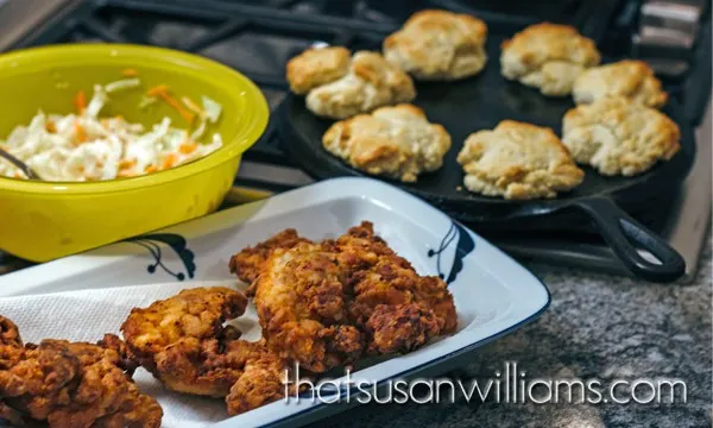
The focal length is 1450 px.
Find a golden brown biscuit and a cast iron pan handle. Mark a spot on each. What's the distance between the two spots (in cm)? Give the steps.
Golden brown biscuit: at (518, 162), depth ≈ 93.9 cm
Cast iron pan handle: at (630, 234), depth ≈ 86.5 cm
Gap in the image plane ≈ 7.4 cm
Depth gap = 93.9 - 86.5 = 7.4 cm
Total distance = sqrt(gap in the image plane^2 + depth gap^2) = sqrt(7.4^2 + 7.4^2) = 10.5 cm
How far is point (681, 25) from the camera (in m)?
1.22
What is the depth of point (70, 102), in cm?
98.8
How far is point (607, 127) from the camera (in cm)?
99.1
